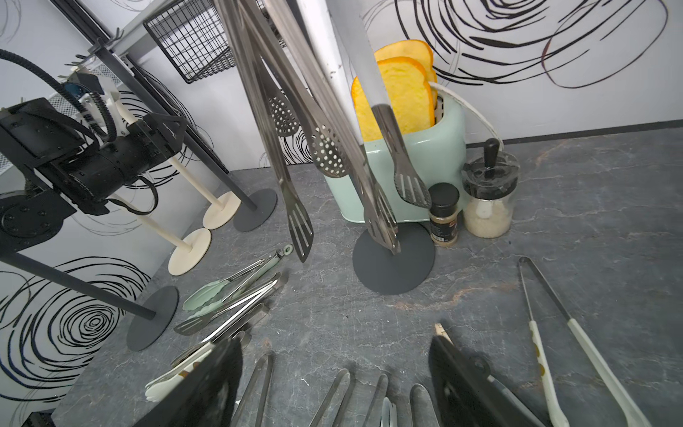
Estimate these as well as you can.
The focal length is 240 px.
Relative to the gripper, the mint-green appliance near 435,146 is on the right.
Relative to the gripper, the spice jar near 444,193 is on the right.
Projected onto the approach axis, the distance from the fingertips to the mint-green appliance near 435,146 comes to 9.9 in.
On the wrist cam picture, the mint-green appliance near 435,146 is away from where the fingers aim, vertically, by 0.8 in up.
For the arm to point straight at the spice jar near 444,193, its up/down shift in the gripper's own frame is 1.3 in down.
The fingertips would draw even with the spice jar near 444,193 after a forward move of 9.2 in.
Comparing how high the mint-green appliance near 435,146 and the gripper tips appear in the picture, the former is higher.
